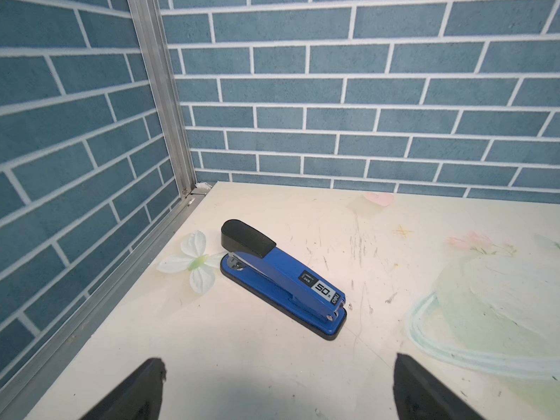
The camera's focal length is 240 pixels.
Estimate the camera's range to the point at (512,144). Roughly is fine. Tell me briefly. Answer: Approximately 40cm.
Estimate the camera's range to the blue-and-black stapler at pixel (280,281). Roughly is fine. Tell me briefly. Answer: Approximately 23cm.
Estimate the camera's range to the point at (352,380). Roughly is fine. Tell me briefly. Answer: Approximately 19cm.
